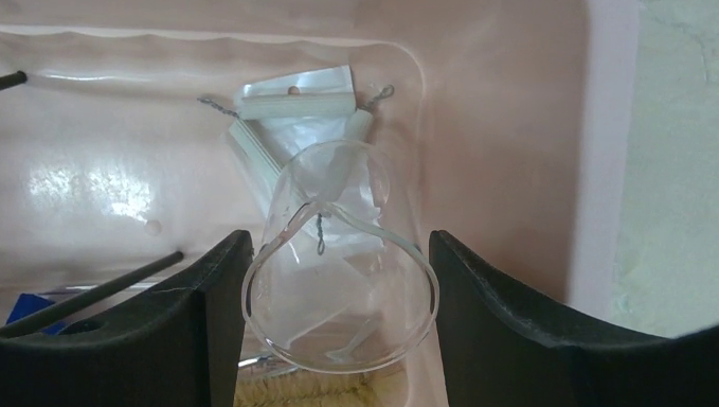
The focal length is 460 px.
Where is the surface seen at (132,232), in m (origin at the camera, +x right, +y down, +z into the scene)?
(-0.114, 0.015, 0.228)

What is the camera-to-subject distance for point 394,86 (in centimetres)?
21.5

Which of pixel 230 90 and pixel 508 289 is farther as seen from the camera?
pixel 230 90

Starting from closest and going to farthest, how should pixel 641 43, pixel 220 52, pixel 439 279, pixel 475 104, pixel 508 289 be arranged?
pixel 508 289, pixel 439 279, pixel 475 104, pixel 220 52, pixel 641 43

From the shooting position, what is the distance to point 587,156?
3.99 inches

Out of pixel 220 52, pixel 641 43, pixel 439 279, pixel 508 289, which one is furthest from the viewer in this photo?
pixel 641 43

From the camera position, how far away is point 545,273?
11.6 centimetres

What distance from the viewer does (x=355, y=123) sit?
22.8cm

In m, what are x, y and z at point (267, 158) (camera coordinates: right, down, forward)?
(-0.046, -0.023, 0.229)

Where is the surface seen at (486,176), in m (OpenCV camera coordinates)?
(0.041, -0.009, 0.148)

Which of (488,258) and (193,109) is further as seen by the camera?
(193,109)

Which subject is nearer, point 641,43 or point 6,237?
point 6,237

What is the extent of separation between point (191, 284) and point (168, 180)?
147mm

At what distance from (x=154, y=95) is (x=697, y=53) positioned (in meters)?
0.294

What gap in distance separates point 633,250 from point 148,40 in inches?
11.19

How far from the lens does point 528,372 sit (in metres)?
0.068

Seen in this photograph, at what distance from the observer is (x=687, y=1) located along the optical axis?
25.2cm

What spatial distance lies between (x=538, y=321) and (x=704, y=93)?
264mm

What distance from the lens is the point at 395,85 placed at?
21.4 centimetres

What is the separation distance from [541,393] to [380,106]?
17.8 cm

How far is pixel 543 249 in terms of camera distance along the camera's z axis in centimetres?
11.6

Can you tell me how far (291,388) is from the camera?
222 mm

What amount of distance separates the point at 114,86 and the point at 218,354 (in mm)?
167
